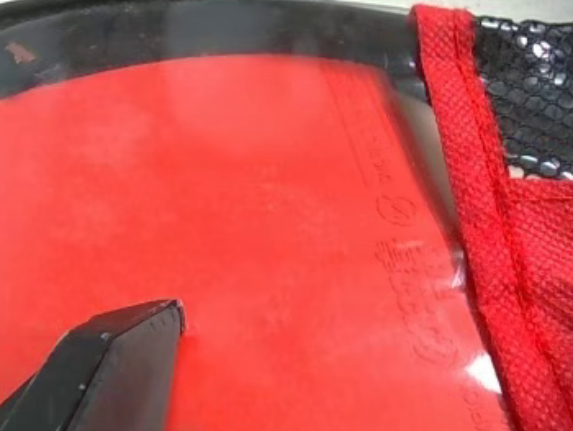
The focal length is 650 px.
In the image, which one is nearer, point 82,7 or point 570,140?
point 570,140

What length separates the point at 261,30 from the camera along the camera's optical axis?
148 millimetres

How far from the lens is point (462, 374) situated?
0.100 meters

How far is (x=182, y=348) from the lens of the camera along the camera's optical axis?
0.107 meters

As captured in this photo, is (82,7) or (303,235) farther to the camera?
(82,7)

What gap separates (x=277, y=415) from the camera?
0.099 metres

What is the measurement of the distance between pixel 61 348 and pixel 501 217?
0.077 metres

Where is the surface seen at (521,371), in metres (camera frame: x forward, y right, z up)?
(0.098, 0.038, -0.025)

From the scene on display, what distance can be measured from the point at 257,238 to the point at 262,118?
2.9 cm

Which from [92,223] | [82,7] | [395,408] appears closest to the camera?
[395,408]

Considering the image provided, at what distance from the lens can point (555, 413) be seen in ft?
0.305

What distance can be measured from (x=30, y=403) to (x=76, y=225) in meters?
0.057

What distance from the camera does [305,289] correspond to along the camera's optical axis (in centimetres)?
11.2

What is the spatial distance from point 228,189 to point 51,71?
0.050 meters

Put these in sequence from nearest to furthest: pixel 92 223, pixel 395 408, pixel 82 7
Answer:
pixel 395 408, pixel 92 223, pixel 82 7

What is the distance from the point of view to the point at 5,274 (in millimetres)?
116

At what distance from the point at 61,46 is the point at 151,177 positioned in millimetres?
42

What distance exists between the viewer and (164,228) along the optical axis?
0.397ft

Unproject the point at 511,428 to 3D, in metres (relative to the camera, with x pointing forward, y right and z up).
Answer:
(0.094, 0.035, -0.033)

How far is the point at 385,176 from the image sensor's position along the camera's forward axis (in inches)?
4.87

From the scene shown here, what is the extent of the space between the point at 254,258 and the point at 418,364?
0.115 ft

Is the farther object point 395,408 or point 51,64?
point 51,64

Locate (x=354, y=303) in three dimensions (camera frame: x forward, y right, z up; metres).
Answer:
(0.110, 0.012, -0.015)
